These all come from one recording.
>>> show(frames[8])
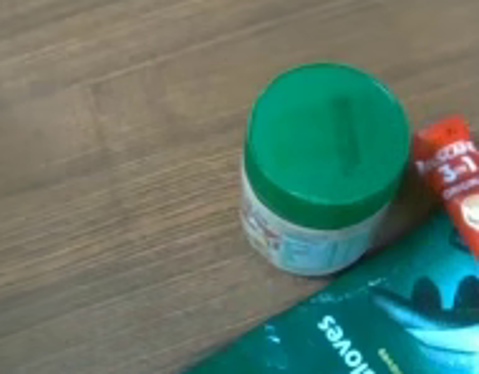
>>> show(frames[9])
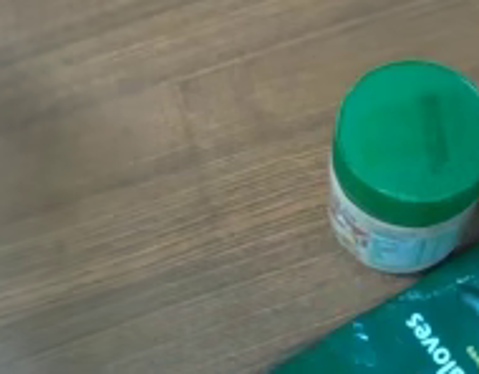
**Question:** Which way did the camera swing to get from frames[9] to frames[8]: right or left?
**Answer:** right

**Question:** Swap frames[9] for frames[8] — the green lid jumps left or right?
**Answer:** left

